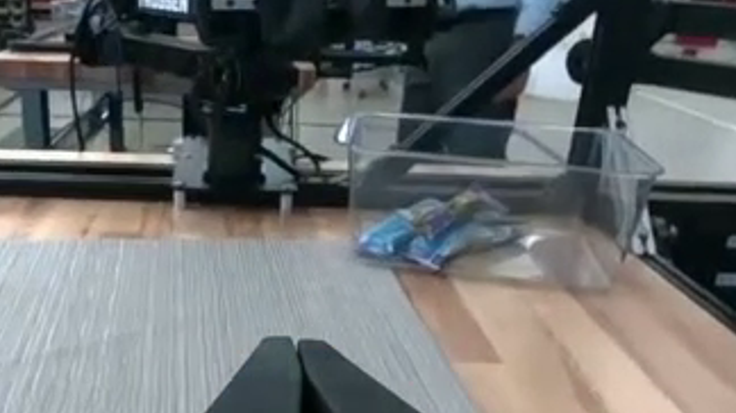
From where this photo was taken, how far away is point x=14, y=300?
Depth: 0.484 metres.
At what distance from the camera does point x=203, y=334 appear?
Roughly 0.468 metres from the viewpoint.
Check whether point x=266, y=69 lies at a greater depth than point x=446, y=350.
Yes.
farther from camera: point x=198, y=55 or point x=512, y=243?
The more distant is point x=198, y=55.
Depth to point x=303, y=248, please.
Estimated at 0.631 metres.
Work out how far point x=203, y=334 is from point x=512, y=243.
Roughly 0.277 metres in a straight line.
